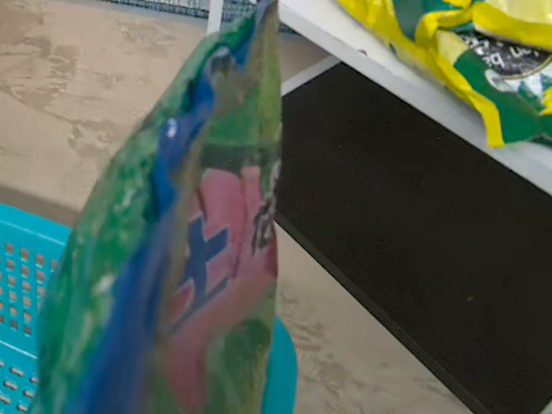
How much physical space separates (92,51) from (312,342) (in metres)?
0.366

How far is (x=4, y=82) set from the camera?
524mm

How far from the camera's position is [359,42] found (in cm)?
34.9

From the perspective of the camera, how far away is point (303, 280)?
0.459 meters

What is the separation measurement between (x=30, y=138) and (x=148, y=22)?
0.218 m

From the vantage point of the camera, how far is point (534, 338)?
461 mm

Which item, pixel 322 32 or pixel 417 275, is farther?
pixel 417 275

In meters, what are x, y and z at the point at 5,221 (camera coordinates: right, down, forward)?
(-0.163, 0.012, 0.310)

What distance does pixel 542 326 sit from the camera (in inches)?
18.45

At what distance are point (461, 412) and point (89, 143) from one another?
1.093 feet

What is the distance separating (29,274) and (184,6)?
43.4 cm

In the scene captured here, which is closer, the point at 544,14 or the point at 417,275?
the point at 544,14

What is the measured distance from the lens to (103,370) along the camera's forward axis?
59 millimetres

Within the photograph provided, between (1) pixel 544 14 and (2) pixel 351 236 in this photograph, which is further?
(2) pixel 351 236

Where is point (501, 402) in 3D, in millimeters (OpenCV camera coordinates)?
(127, 107, 428)

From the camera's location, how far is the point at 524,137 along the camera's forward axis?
0.283m

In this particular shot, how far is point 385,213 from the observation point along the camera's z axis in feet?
1.671
